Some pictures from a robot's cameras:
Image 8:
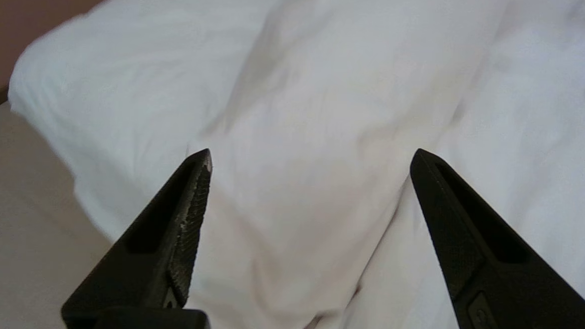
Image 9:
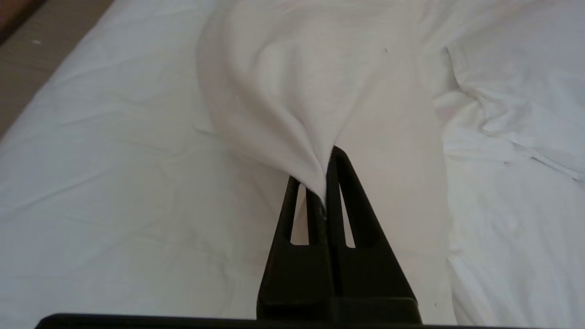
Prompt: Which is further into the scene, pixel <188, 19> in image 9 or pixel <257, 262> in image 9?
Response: From the camera's viewpoint, the farther of pixel <188, 19> in image 9 and pixel <257, 262> in image 9 is pixel <188, 19> in image 9.

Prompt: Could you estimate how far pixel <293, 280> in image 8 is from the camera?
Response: Pixel <293, 280> in image 8 appears at a camera distance of 273 millimeters.

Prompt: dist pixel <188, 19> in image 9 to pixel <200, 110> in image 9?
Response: The distance separating pixel <188, 19> in image 9 and pixel <200, 110> in image 9 is roughly 187 millimeters.

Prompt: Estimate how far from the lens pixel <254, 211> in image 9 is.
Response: The range from the camera to pixel <254, 211> in image 9 is 393 millimeters.

